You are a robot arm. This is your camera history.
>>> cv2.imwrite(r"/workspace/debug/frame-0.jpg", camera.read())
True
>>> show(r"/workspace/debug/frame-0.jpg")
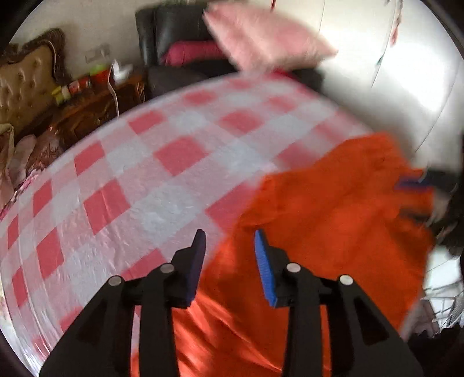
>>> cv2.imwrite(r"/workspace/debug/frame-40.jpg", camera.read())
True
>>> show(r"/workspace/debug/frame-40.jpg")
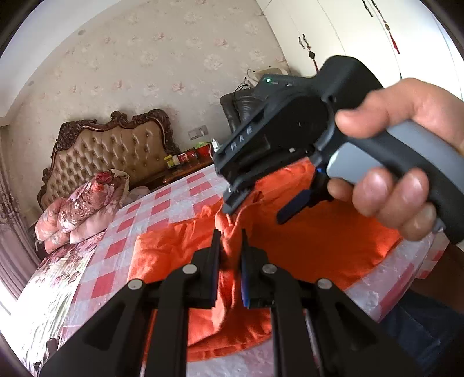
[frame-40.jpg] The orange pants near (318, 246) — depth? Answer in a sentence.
The camera is 16.7 centimetres from the orange pants near (318, 246).
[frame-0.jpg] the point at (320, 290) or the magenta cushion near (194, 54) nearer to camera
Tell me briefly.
Looks like the point at (320, 290).
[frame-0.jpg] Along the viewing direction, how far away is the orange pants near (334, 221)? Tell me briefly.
16.4 centimetres from the camera.
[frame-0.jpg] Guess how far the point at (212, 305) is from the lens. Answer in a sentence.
I'd estimate 11.8 centimetres.
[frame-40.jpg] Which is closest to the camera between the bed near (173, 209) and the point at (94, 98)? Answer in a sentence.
It looks like the bed near (173, 209) is nearer.
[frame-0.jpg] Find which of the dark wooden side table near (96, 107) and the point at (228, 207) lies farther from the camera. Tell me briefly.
The dark wooden side table near (96, 107).
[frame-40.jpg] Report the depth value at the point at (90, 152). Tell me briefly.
Depth: 132.7 centimetres.
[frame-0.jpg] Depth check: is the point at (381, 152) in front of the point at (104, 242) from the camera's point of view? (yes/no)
no
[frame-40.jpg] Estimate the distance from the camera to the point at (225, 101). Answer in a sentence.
Its depth is about 135.0 centimetres.
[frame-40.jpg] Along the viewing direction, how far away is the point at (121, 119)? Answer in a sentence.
That's 131.9 centimetres.
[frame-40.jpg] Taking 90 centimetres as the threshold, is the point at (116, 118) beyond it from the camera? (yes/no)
yes
